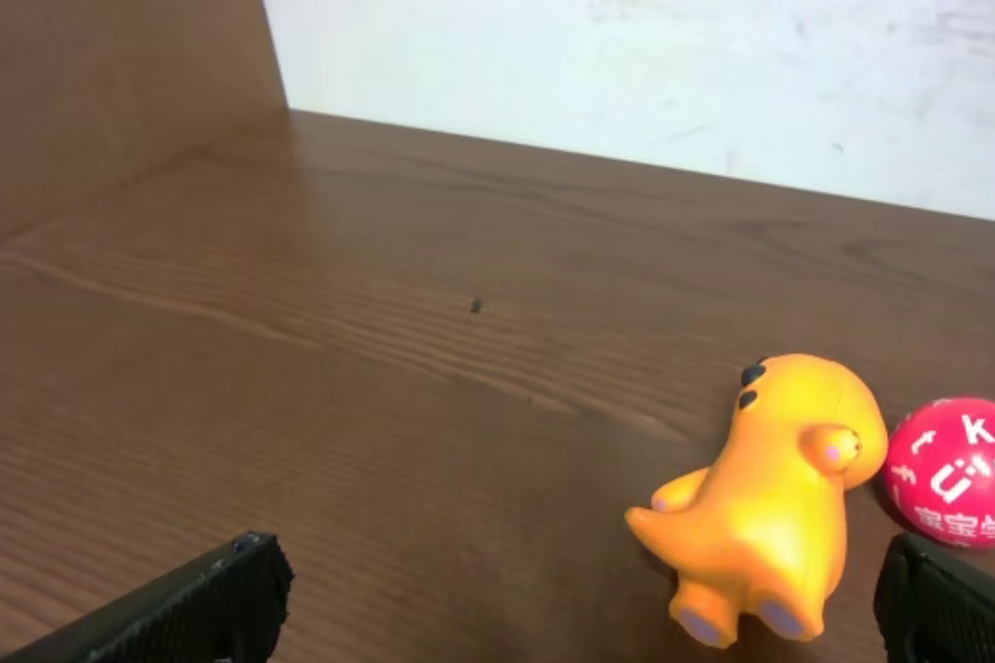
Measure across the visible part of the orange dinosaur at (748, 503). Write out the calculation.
Physical size: about 13.0 cm
Endpoints: (699, 641), (803, 355)
Apparent size = sqrt((803 - 699)^2 + (641 - 355)^2) = 304 px
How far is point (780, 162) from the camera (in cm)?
56.7
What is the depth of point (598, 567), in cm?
26.4
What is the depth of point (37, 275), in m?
0.421
